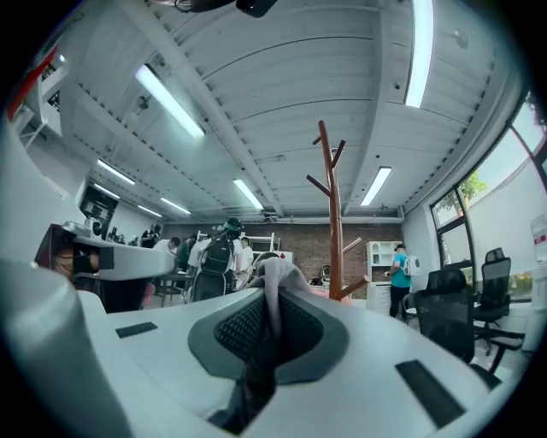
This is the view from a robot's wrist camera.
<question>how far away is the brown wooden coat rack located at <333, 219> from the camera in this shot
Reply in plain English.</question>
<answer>Approximately 0.33 m.</answer>
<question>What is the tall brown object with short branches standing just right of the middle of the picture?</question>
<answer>It is a wooden coat rack shaped like a bare tree.</answer>
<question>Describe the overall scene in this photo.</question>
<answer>This is a wide, fisheye-style view of a busy workspace with pale desks, black office chairs and a tree-shaped coat rack. Several people are gathered toward the back, near a brick wall. Long bright lights hang from the white ceiling, and large windows line the right side.</answer>
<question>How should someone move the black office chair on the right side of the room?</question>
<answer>Hold it firmly by the backrest and roll it slowly, keeping clear of the desk and the other chair.</answer>
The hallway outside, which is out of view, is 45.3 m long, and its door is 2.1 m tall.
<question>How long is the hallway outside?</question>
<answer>The hallway outside is 45.3 m long.</answer>
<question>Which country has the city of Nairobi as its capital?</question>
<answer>Nairobi is the capital of Kenya.</answer>
